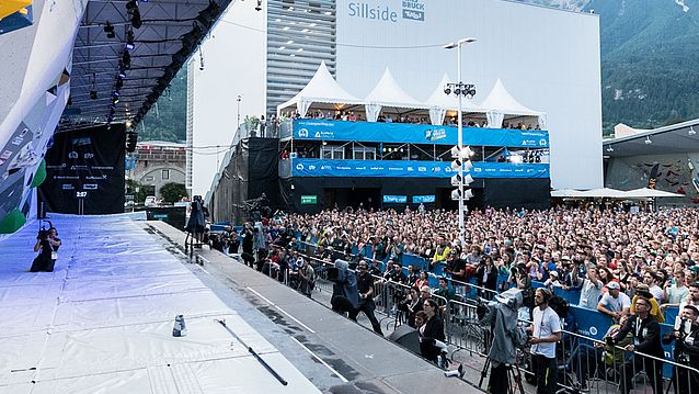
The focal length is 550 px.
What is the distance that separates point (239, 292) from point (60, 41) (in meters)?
5.42

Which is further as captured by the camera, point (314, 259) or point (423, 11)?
point (423, 11)

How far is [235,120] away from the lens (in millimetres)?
42468

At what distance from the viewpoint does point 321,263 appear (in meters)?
16.0

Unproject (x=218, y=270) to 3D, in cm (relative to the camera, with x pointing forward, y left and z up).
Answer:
(1300, 306, -170)

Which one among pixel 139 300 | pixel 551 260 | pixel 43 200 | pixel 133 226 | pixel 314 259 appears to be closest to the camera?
pixel 139 300

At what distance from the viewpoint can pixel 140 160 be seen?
200ft

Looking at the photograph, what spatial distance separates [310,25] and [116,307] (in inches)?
1461

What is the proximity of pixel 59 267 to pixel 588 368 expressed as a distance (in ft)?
40.3

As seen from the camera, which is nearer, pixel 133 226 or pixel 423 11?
pixel 133 226

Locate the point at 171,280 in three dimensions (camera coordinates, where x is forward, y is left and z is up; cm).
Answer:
(1143, 365, -170)

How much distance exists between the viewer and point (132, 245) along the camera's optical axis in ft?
58.3

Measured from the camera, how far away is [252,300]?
9.66 meters

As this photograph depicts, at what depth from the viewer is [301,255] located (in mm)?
15873

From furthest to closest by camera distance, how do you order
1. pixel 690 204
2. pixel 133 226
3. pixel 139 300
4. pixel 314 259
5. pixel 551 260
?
pixel 690 204
pixel 133 226
pixel 314 259
pixel 551 260
pixel 139 300

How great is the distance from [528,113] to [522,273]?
1145 inches

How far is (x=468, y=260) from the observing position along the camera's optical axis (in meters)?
14.3

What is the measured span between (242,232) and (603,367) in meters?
15.0

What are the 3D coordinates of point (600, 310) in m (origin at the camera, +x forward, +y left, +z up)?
(7.80, -3.55, -1.59)

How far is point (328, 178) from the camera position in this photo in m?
30.2

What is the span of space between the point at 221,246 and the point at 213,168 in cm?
2455

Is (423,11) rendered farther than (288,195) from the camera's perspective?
Yes

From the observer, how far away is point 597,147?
48261mm
